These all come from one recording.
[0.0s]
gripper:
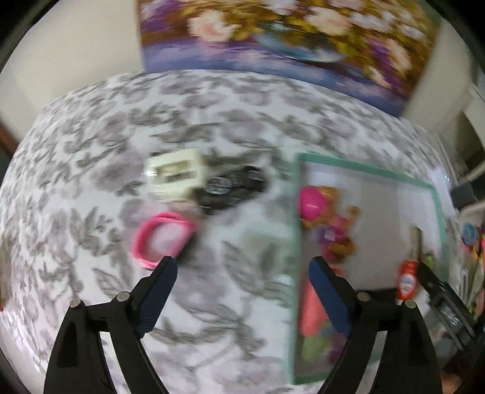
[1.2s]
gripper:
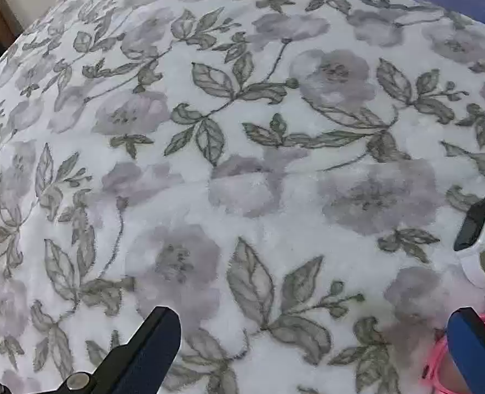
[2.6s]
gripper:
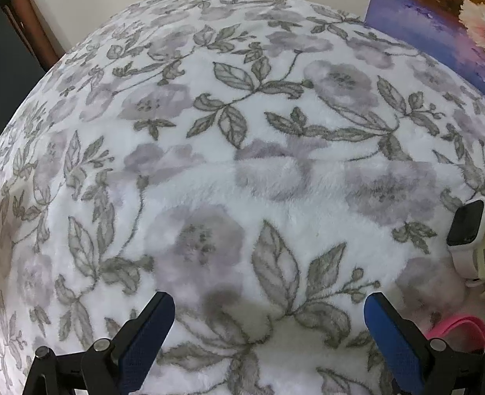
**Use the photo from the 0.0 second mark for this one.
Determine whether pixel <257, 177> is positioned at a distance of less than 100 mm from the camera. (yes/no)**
No

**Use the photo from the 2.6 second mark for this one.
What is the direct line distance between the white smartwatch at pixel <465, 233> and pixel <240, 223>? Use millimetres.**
151 mm

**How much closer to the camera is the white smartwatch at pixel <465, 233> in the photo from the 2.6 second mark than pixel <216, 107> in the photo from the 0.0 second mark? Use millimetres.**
137 mm

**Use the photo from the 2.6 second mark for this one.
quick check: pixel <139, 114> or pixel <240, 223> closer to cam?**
Pixel <240, 223>

